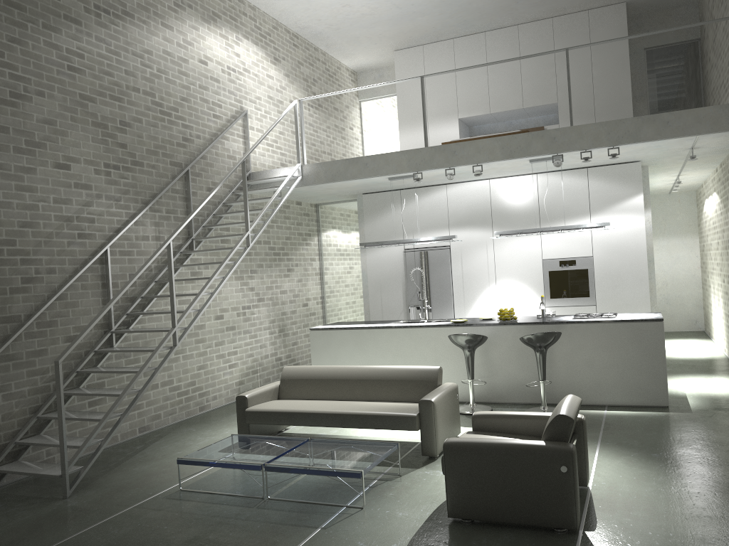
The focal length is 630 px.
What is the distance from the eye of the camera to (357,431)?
6.75 meters

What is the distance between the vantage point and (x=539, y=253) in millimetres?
9262

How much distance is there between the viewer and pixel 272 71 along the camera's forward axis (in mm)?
10297

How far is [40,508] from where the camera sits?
4935 mm

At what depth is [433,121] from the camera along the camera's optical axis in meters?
12.1

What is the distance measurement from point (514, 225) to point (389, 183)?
196 centimetres

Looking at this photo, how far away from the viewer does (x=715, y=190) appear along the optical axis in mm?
10214

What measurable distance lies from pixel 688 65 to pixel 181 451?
34.2ft

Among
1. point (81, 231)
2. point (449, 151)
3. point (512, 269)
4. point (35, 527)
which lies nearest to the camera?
point (35, 527)

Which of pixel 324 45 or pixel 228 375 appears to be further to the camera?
pixel 324 45

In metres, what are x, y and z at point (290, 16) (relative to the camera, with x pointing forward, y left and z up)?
(10.43, 1.23, 4.24)

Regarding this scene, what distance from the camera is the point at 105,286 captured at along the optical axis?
268 inches

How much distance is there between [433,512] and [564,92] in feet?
29.0

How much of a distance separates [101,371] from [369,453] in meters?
2.94

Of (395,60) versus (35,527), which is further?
(395,60)

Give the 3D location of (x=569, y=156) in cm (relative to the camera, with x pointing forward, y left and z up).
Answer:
(798, -259, 148)

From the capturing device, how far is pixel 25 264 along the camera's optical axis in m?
5.94

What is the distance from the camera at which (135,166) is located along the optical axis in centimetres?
734

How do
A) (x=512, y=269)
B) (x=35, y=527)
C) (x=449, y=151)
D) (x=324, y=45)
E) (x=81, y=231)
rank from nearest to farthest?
(x=35, y=527) < (x=81, y=231) < (x=449, y=151) < (x=512, y=269) < (x=324, y=45)

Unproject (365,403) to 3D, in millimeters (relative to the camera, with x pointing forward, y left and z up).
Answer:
(6174, -10, -1278)

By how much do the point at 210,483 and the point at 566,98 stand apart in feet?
29.4

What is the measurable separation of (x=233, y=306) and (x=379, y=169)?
9.21ft
